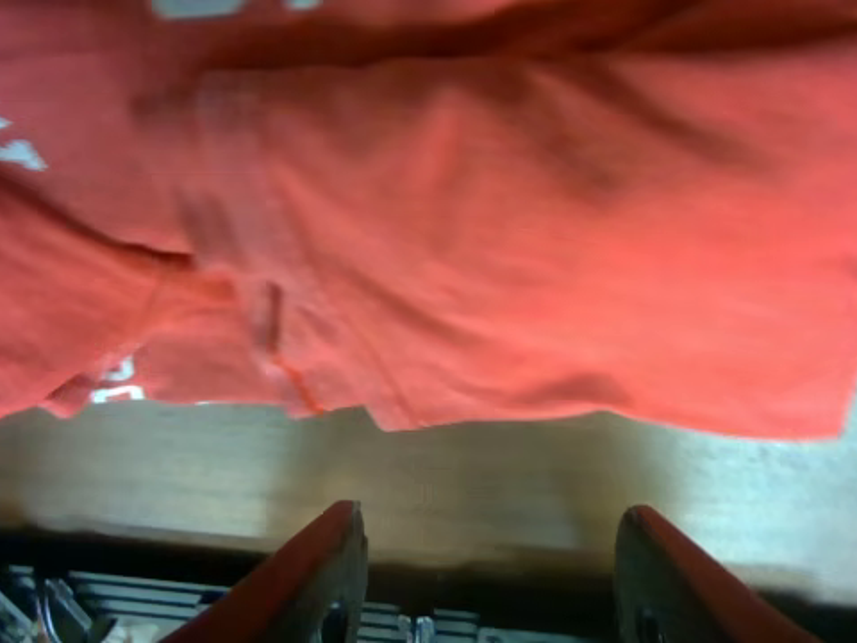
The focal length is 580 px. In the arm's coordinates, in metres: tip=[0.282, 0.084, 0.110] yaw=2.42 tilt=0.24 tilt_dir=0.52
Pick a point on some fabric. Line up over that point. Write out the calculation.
Fabric: pixel (491, 208)
Going straight down, the gripper lands at: (514, 262)
Offset right in the image: about -0.007 m
Offset up in the image: about 0.017 m
Image right, in the arm's axes = (cos(yaw), sin(yaw)) = (cos(2.42), sin(2.42)) = (-0.751, 0.661)
Image up, in the arm's axes = (-sin(yaw), cos(yaw)) = (-0.661, -0.751)
Move = offset right * image right + offset up * image up = -0.007 * (-0.751, 0.661) + 0.017 * (-0.661, -0.751) = (-0.006, -0.017) m
Goal = tip + move = (0.282, 0.084) + (-0.006, -0.017) = (0.276, 0.067) m
Length of the move = sqrt((-0.006)^2 + (-0.017)^2) = 0.018 m
Lined up before the move (within 0.02 m)? 0.018 < 0.02, so yes
